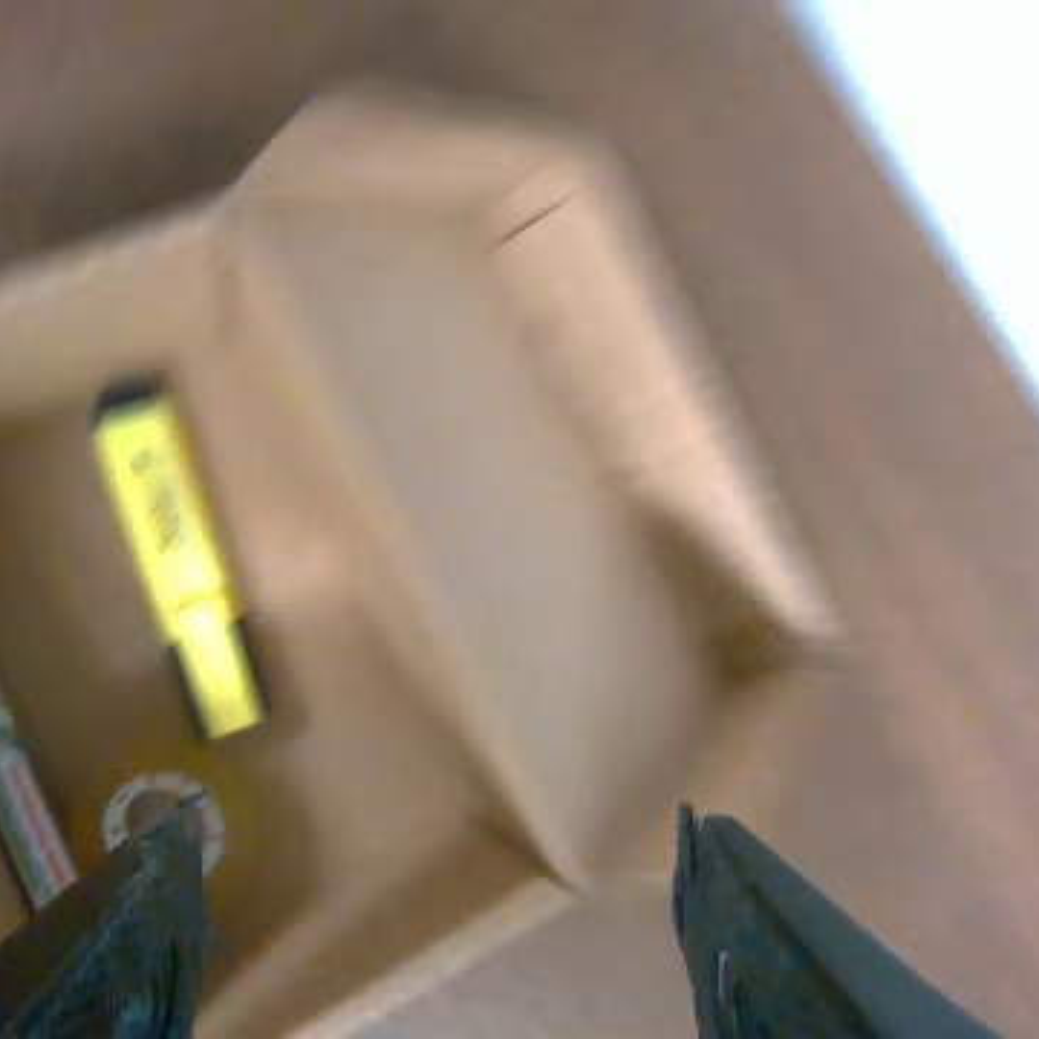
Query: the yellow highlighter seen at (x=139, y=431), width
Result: 2.6 cm
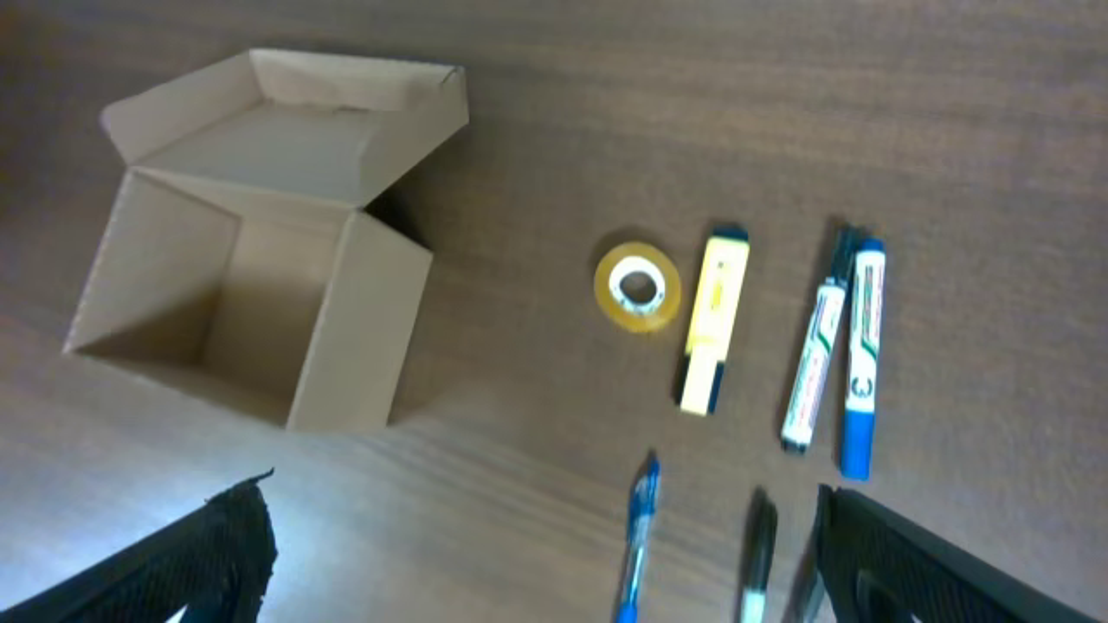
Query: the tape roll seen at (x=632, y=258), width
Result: 5.4 cm
